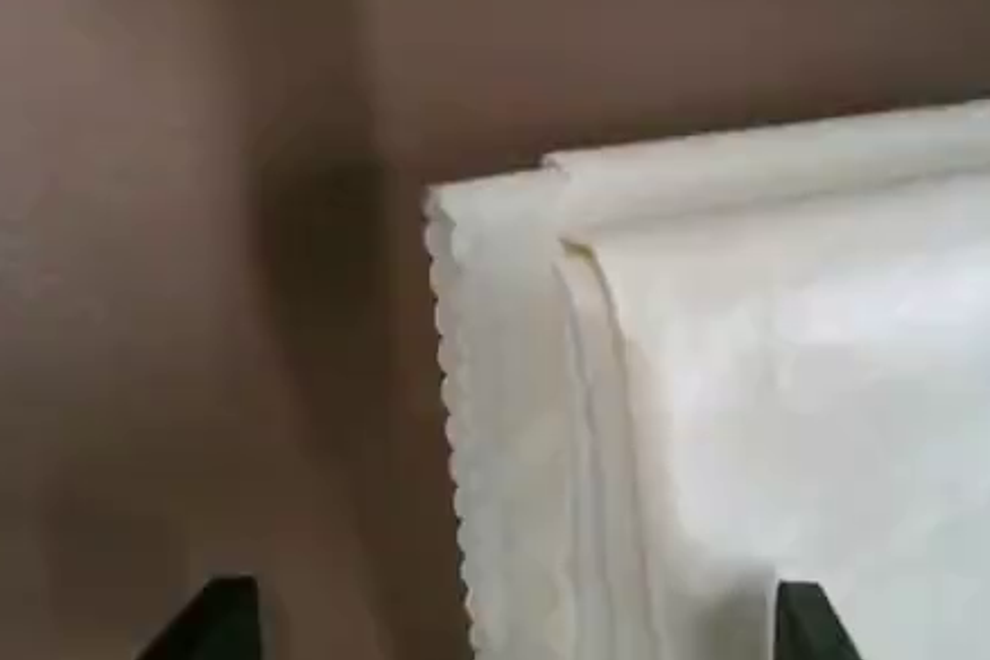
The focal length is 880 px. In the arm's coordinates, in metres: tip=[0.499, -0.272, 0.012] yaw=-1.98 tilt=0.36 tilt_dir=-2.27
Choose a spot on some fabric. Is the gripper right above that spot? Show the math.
Fabric: at (943, 365)
Spot straight below the gripper: (521, 592)
Error right in the picture ≈ 0.080 m
Error up in the picture ≈ 0.037 m
Picture right, in the arm's axes = (cos(yaw), sin(yaw)) = (cos(-1.98), sin(-1.98)) = (-0.398, -0.917)
Picture up, in the arm's axes = (-sin(yaw), cos(yaw)) = (0.917, -0.398)
Move = error right × picture right + error up × picture up = 0.080 × (-0.398, -0.917) + 0.037 × (0.917, -0.398) = (0.002, -0.088) m
Goal = tip + move = (0.499, -0.272) + (0.002, -0.088) = (0.501, -0.360) m
Distance to move = √(0.002² + (-0.088)²) = 0.088 m
Lined up (within 0.02 m)? 0.088 ≥ 0.02, so no
